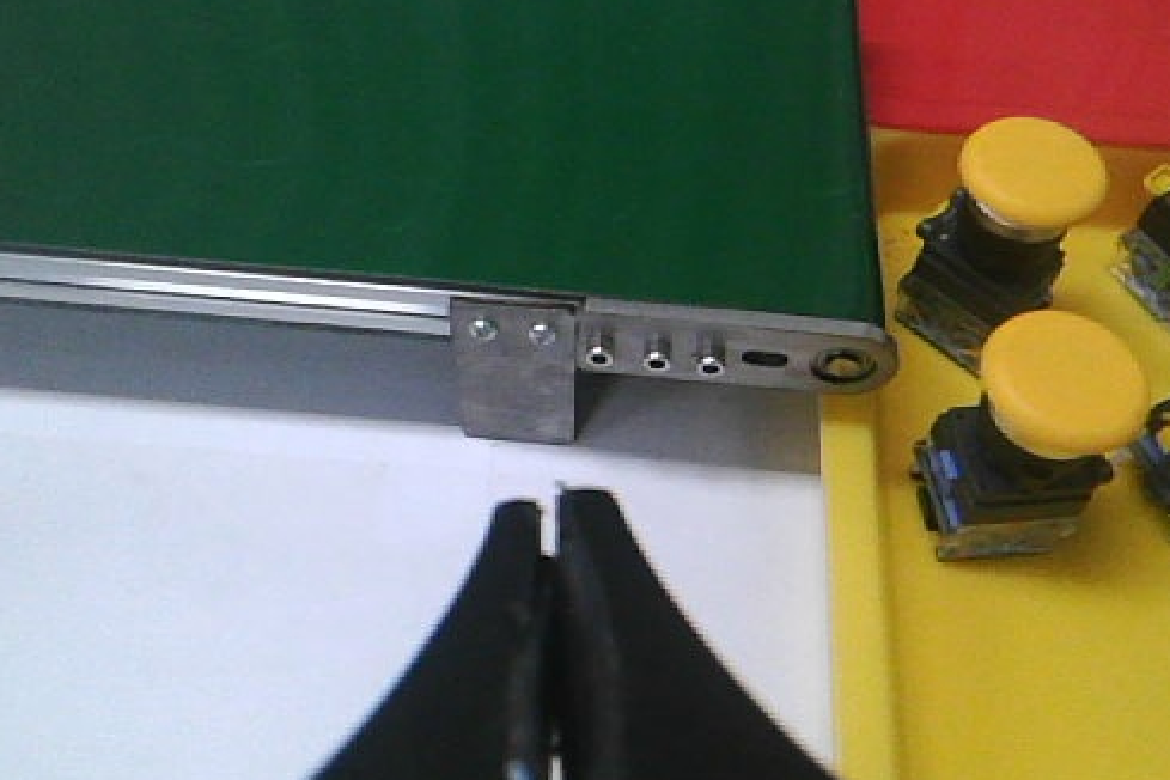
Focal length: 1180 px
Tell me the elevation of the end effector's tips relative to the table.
The drop is 8.0 in.

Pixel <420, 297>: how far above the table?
Its height is 2.7 in.

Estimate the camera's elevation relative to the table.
It's 12.4 in up.

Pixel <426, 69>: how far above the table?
It's 2.9 in up.

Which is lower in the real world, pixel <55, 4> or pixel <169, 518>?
It's pixel <169, 518>.

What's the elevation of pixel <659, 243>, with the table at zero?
Its height is 2.9 in.

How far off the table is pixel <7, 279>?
It's 2.5 in up.

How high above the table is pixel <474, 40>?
It's 2.9 in up.

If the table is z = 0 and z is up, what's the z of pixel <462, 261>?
Its height is 2.8 in.

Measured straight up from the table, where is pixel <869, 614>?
It's 0.9 in up.

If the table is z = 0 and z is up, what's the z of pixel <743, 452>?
Its height is 0.0 in.

